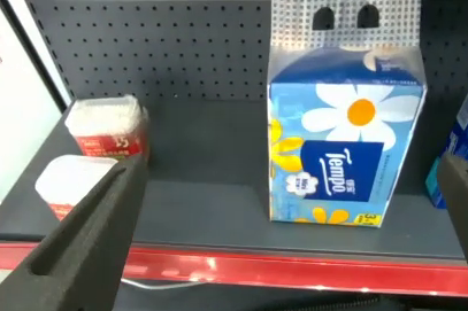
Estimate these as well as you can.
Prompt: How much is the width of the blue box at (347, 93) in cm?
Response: 13.2cm

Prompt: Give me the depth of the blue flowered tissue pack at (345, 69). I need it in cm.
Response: 32.5cm

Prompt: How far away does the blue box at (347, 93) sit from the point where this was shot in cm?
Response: 32.4cm

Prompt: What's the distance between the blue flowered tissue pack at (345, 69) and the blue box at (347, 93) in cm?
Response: 2.1cm

